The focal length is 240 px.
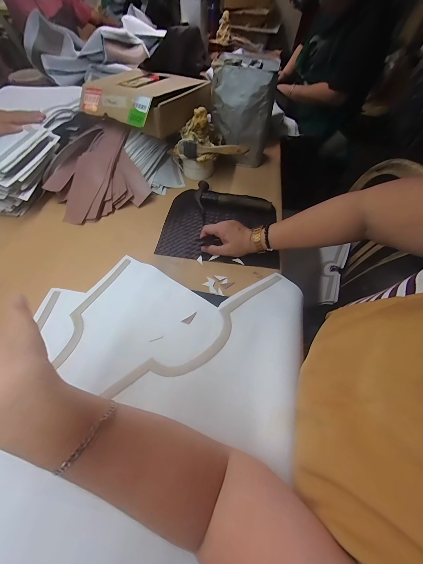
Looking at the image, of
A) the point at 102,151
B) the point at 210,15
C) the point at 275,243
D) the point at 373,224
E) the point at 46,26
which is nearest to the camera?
the point at 373,224

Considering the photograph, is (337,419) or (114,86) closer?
(337,419)

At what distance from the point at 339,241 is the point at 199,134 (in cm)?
41.7

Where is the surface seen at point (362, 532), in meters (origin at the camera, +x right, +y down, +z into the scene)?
(0.103, 0.172, 0.162)

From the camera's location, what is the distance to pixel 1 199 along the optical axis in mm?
512

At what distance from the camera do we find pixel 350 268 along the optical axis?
89.1 centimetres

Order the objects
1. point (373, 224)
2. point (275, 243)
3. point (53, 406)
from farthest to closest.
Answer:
point (275, 243)
point (373, 224)
point (53, 406)

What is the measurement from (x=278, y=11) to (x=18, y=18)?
4.592ft

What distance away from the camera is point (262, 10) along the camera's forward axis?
3.971 ft

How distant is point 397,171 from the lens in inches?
30.12

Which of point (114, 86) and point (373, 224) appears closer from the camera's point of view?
point (373, 224)

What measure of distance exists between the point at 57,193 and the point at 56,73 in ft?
1.959

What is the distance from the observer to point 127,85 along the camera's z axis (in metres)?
0.592

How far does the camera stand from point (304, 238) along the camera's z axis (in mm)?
427

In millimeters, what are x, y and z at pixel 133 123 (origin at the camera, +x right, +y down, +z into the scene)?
(-176, -357, 531)

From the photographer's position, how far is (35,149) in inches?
20.79

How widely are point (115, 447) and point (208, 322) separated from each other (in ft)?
0.765

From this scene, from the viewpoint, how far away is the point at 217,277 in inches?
18.98

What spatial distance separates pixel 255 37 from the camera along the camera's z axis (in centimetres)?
129.5

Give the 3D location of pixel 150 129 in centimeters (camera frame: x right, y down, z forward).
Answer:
(-14.5, -36.3, 56.2)

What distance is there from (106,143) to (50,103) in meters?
0.381

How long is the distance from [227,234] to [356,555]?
0.438m

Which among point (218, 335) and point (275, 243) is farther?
point (275, 243)
